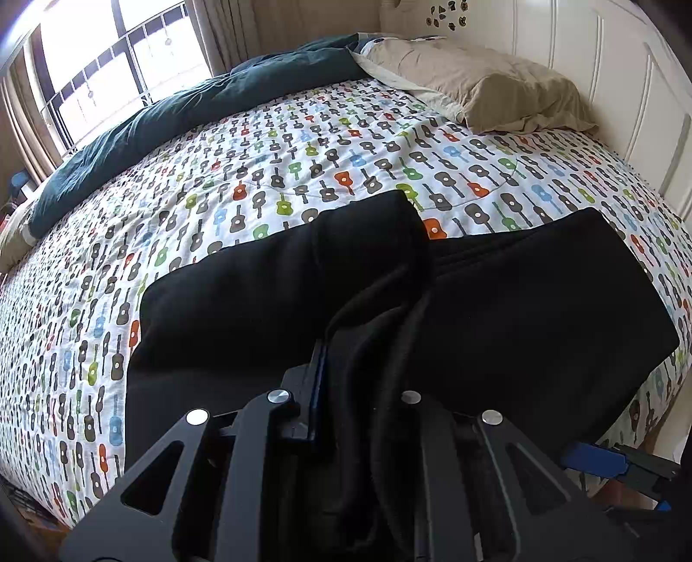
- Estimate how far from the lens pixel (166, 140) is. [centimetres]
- Roughly 50.3 cm.
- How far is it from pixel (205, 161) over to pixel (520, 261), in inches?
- That's roughly 18.5 in.
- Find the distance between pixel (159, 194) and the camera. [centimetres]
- Its depth is about 34.6 cm.
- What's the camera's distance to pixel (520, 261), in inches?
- I'd say 5.9 in.
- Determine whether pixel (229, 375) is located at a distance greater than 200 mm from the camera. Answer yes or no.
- No
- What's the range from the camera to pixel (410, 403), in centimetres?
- It's about 7.8 cm away.
